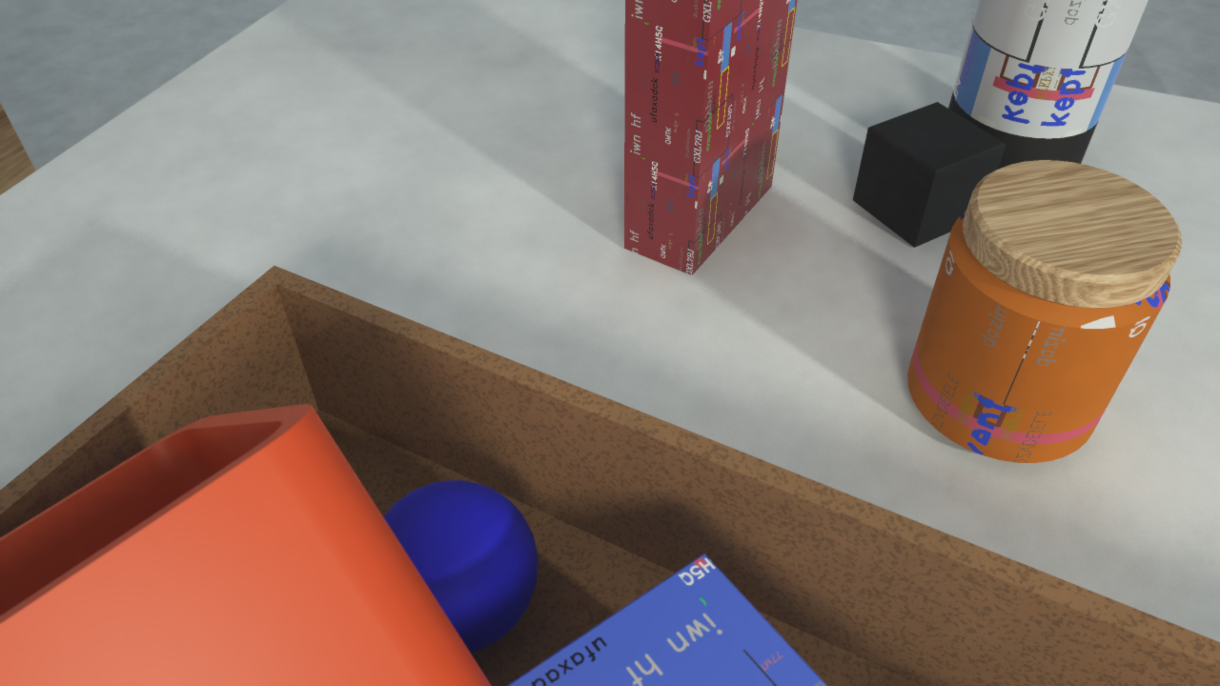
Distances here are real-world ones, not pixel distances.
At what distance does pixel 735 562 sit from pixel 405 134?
35.4 cm

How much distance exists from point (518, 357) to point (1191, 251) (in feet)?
1.14

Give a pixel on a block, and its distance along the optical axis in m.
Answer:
(924, 171), 0.458 m

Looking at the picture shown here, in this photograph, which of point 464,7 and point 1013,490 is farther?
point 464,7

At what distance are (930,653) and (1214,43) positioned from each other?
238.2 cm

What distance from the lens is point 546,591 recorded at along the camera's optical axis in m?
0.34

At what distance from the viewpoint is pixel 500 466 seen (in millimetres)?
361

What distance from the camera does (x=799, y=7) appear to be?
229.8cm

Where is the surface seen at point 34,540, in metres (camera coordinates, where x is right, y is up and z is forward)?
(-0.145, -0.050, 0.238)

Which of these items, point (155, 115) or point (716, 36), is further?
point (155, 115)

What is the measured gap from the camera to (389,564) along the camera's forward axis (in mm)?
189

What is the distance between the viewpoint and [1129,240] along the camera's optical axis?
1.078ft

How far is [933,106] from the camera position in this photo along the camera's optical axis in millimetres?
493

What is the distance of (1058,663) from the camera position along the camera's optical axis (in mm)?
275

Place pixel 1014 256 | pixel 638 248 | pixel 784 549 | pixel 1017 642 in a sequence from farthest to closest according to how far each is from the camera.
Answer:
1. pixel 638 248
2. pixel 1014 256
3. pixel 784 549
4. pixel 1017 642

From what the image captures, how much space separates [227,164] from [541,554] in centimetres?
32.8

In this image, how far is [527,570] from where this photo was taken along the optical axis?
1.006 ft

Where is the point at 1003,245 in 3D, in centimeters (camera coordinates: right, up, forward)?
(13.7, 3.4, 32.9)
